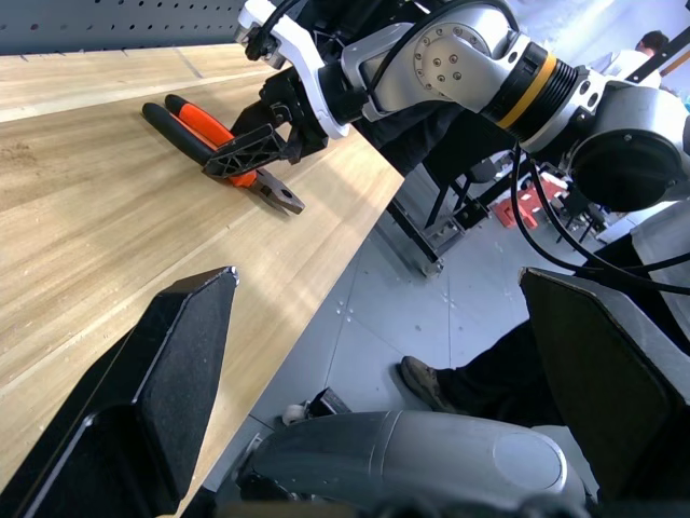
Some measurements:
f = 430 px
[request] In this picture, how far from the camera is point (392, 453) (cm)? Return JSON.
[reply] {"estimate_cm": 38.1}
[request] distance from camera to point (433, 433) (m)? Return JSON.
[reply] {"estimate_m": 0.378}
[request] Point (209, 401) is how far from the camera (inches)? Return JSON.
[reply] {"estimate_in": 3.3}
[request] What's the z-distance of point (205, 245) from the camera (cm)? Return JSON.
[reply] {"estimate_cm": 31.3}
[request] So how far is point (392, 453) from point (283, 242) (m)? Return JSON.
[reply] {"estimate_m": 0.214}
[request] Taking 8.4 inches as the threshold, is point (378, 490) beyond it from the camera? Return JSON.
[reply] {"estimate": true}
